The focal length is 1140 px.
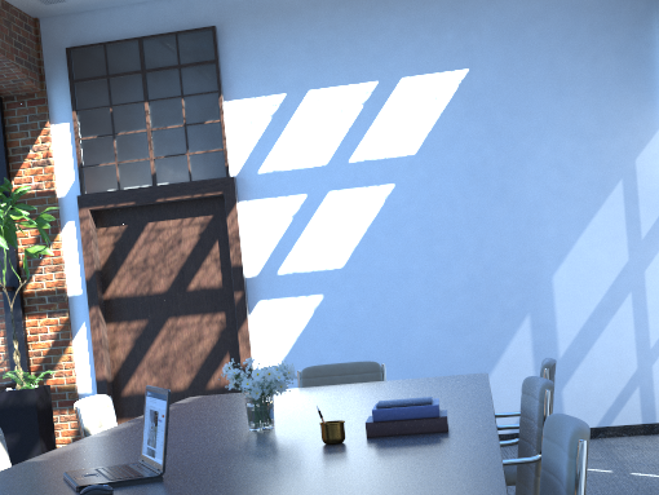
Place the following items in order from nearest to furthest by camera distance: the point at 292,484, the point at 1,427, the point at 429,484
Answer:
the point at 429,484 < the point at 292,484 < the point at 1,427

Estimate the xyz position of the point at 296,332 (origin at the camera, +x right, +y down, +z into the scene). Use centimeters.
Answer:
(-28, 72, 968)

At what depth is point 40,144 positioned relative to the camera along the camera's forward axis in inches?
392

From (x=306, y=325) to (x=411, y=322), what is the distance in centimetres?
88

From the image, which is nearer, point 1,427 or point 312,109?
point 1,427

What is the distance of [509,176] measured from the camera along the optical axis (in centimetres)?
951

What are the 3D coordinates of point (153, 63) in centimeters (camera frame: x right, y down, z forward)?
(-151, -155, 986)

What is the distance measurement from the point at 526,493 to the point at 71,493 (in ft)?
6.82

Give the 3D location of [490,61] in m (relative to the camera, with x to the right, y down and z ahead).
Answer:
(1.29, -1.49, 9.56)

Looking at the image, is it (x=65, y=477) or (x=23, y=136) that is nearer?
(x=65, y=477)

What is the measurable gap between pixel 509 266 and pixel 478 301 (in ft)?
1.23

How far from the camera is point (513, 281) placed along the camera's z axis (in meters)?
9.47

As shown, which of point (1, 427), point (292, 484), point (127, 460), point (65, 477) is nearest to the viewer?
point (292, 484)

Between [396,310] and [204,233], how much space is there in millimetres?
1773

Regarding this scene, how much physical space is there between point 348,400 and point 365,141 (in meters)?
4.22

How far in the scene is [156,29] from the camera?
9915 millimetres

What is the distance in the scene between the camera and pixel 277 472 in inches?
136

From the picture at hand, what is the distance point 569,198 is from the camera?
9.44 metres

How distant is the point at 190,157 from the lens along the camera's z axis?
979 centimetres

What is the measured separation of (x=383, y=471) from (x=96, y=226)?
708 cm

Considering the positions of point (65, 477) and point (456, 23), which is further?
point (456, 23)

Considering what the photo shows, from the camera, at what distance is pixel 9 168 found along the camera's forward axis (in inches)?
393

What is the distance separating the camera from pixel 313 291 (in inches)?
381
